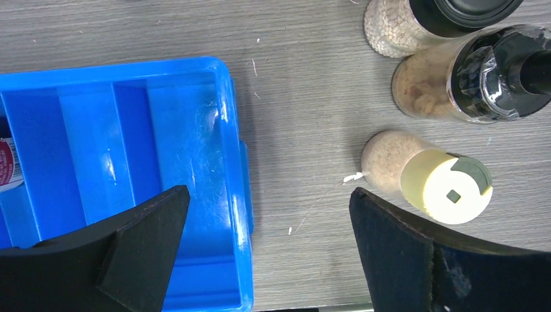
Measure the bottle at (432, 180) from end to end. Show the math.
Actual span ≈ 11.2 cm
Opposite edges: (362, 152), (488, 202)
Span in pixels = sqrt((488 - 362)^2 + (202 - 152)^2) = 136 px
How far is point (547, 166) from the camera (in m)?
0.294
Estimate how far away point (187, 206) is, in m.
0.151
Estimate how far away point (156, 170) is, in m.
0.276
